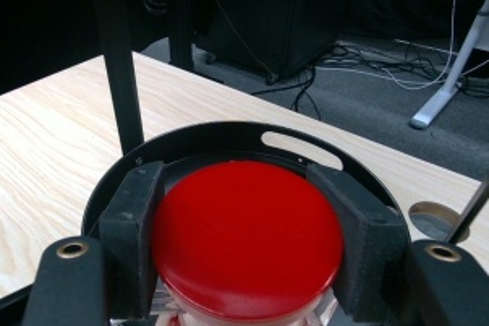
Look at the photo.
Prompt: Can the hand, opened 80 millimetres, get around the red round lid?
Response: Yes

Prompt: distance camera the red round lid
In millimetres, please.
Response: 78

